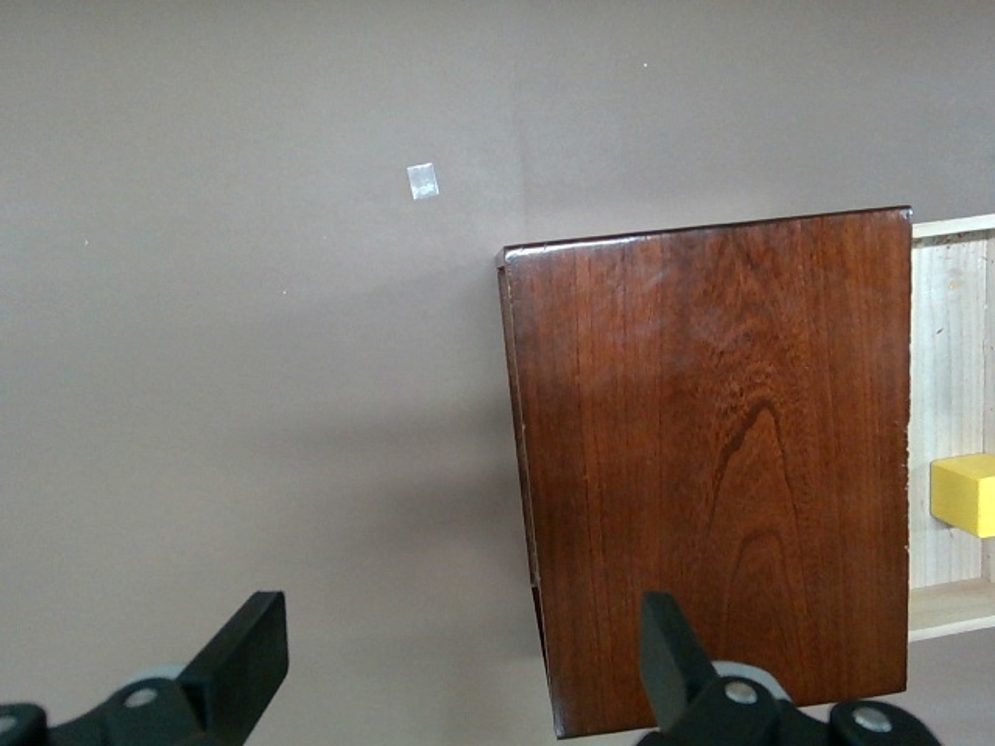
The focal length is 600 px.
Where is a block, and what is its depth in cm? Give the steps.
Position in the image: (964, 495)
Endpoints: (962, 456), (962, 529)
Span in pixels = 529 − 456 = 73 px
Real span ≈ 5.9 cm
Distance = focal length × real span ÷ span in pixels = 600 × 5.9 ÷ 73 = 48.5 cm
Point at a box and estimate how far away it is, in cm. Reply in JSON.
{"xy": [714, 465], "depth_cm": 39.2}
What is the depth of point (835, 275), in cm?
37.5
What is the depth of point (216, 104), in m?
0.532
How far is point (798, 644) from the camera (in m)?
0.417
